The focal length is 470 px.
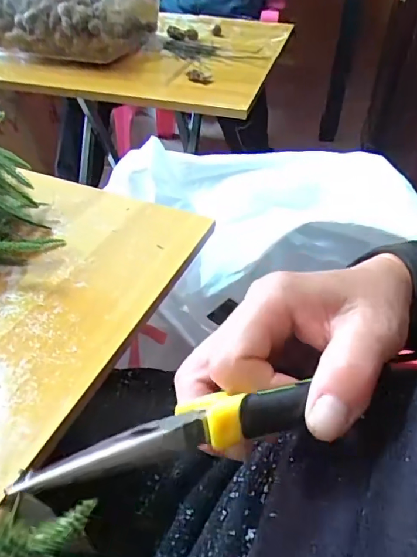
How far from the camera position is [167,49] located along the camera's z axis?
977 millimetres

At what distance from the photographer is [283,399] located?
18.1cm

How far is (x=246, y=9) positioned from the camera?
4.580ft

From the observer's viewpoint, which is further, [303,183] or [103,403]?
[303,183]

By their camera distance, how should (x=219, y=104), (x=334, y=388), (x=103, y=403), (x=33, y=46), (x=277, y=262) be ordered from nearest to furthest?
1. (x=334, y=388)
2. (x=103, y=403)
3. (x=277, y=262)
4. (x=219, y=104)
5. (x=33, y=46)

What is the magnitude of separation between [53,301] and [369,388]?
28.6 cm

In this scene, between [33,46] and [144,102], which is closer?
[144,102]

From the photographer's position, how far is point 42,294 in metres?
0.396

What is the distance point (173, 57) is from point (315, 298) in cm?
86.7

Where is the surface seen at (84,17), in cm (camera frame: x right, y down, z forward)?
(-20.9, -44.0, 79.8)

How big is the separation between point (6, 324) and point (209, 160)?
36.1cm

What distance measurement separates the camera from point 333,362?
7.08 inches

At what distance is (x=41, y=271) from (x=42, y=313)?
0.055 meters

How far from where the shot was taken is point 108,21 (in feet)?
2.681

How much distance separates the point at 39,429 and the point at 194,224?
0.256 metres

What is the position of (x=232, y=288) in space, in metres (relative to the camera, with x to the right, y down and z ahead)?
(0.029, 0.012, 0.563)

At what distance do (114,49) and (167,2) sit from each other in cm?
60.2

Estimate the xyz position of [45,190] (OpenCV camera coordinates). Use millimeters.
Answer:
(-177, -96, 514)

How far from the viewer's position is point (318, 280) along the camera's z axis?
0.684ft

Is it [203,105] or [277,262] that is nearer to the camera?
[277,262]

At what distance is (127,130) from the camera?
60.67 inches

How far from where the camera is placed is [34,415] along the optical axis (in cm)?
30.7

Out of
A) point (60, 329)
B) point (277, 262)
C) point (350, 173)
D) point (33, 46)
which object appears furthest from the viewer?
point (33, 46)
